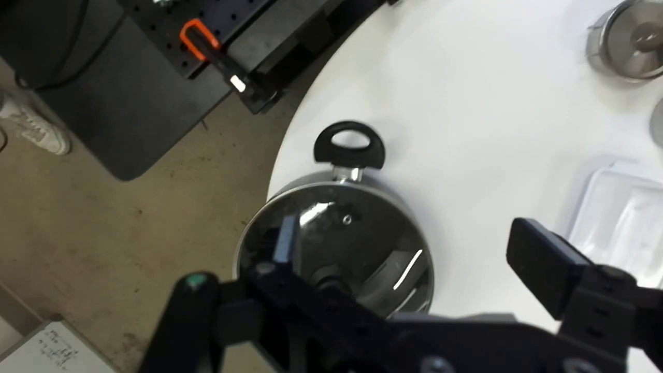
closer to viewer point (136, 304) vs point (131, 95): point (131, 95)
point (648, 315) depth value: 111 millimeters
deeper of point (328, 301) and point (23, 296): point (23, 296)
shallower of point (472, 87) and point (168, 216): point (472, 87)
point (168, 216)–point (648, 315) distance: 1527 millimeters
